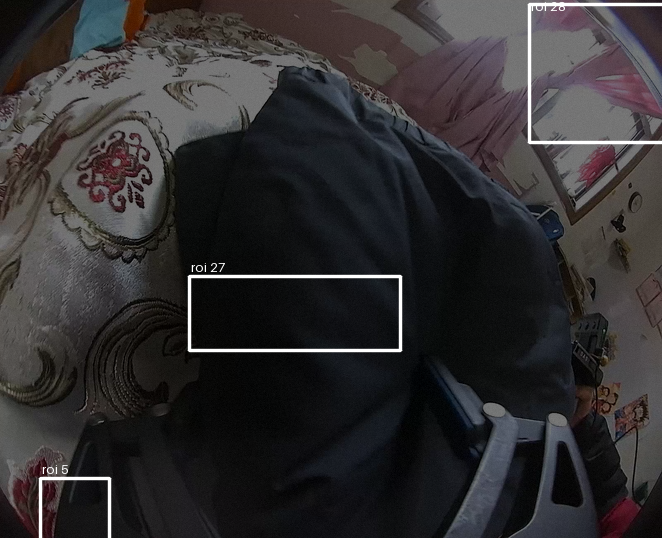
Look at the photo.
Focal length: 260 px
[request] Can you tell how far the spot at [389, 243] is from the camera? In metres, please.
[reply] It's about 0.086 meters away.
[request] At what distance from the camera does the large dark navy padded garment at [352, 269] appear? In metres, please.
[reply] Roughly 0.076 meters.
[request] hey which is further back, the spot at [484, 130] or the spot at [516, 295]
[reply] The spot at [484, 130] is farther.
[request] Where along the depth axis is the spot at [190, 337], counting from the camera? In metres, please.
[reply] That's 0.092 meters.
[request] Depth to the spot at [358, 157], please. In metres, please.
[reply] Roughly 0.086 meters from the viewpoint.
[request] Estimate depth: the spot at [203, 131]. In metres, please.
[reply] Somewhere near 0.094 meters.
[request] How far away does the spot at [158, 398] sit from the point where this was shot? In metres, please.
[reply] Roughly 0.082 meters from the viewpoint.
